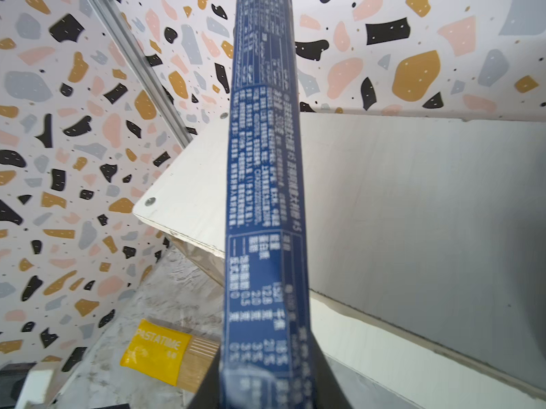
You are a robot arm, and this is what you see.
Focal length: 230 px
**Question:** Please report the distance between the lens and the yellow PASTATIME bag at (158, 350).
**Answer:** About 48.3cm.

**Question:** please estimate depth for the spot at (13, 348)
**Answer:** The depth is 47.6cm.

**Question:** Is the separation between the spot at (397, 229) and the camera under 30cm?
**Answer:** yep

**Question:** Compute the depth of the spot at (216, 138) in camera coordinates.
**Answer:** I'd estimate 30.7cm.

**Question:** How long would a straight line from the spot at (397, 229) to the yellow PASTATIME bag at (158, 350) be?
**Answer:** Roughly 53.1cm.

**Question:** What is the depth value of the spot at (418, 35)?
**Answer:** 28.5cm.

